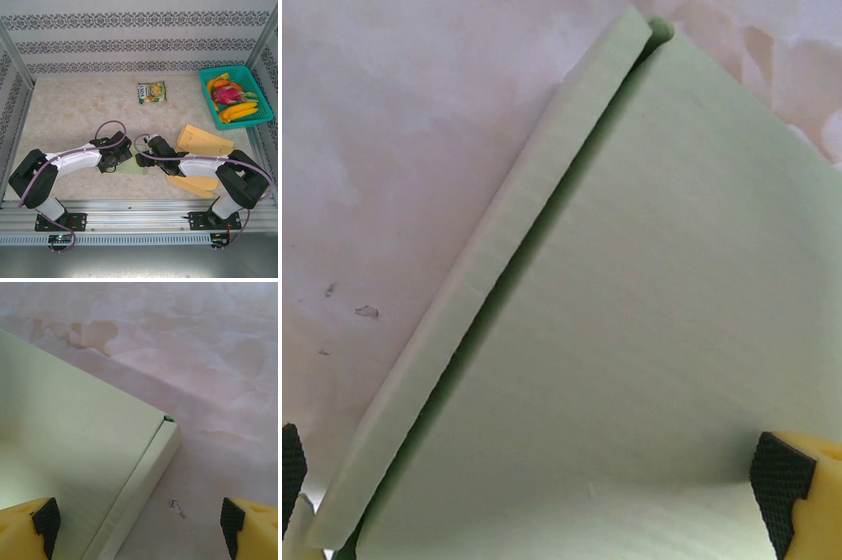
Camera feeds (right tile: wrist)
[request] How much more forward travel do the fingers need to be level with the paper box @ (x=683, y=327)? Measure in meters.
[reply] 0.008 meters
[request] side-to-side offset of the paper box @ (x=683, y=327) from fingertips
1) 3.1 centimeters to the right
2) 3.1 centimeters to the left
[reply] 1) 3.1 centimeters to the right
